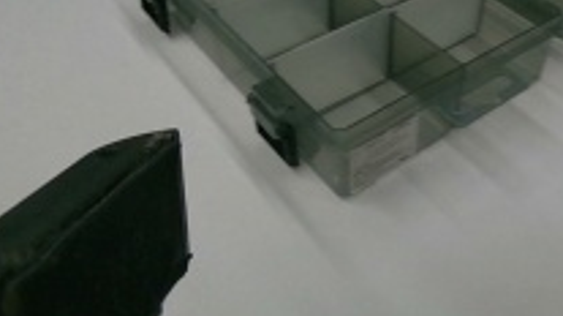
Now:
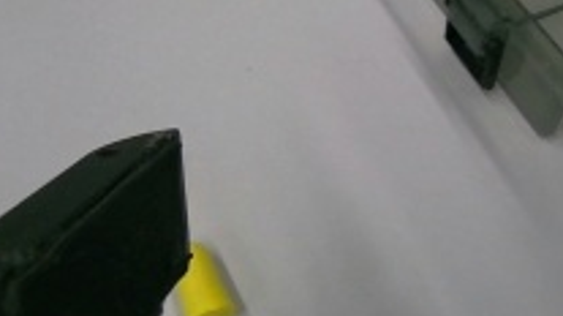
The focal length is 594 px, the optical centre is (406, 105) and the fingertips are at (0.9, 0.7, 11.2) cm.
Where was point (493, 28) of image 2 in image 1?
[282, 116]
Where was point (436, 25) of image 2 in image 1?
[251, 124]
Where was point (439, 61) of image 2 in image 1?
[255, 151]
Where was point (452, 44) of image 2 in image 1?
[264, 136]
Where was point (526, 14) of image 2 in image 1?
[301, 101]
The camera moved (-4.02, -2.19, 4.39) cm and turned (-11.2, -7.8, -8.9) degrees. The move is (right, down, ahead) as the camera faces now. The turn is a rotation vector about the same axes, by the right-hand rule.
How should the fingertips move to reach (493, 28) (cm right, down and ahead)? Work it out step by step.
Match in image 1: (282, 116)
Lens distortion: small
With the camera's turn undone = (282, 116) rotated by (11.2, 7.8, 8.9) degrees = (372, -13)
Disparity in x = 372 − 493 = -121 px
Pixels from centre = 372 − 406 = -34 px
Depth = (focal length × move right − pixels from centre × move ahead) / disparity = (594 × (-4.02) − (-34) × 4.39) / (-121) = (-2387.88 − (-149.26)) / (-121) = -2238.62 / (-121) = 18.5 cm
Right of the camera = (x − centre x) × depth / focal length = (493 − 406) × 18.5 / 594 = 2.7 cm
Down from the camera = (y − centre y) × depth / focal length = (28 − 105) × 18.5 / 594 = -2.4 cm
From the fingertips = (right, down, depth) − fingertips = (2.7, -2.4, 18.5) − (0.9, 0.7, 11.2) = (1.8, -3.1, 7.3) cm
Would closing now pinch that exact spot? no
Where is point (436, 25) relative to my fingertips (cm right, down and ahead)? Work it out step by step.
Match in image 1: (251, 124)
Lens distortion: small
With the camera's turn undone = (251, 124) rotated by (11.2, 7.8, 8.9) degrees = (341, -10)
Disparity in x = 341 − 436 = -95 px
Pixels from centre = 341 − 406 = -65 px
Depth = (focal length × move right − pixels from centre × move ahead) / disparity = (594 × (-4.02) − (-65) × 4.39) / (-95) = (-2387.88 − (-285.35)) / (-95) = -2102.53 / (-95) = 22.1 cm
Right of the camera = (x − centre x) × depth / focal length = (436 − 406) × 22.1 / 594 = 1.1 cm
Down from the camera = (y − centre y) × depth / focal length = (25 − 105) × 22.1 / 594 = -3.0 cm
From the fingertips = (right, down, depth) − fingertips = (1.1, -3.0, 22.1) − (0.9, 0.7, 11.2) = (0.2, -3.7, 10.9) cm
Would closing now pinch that exact spot? no
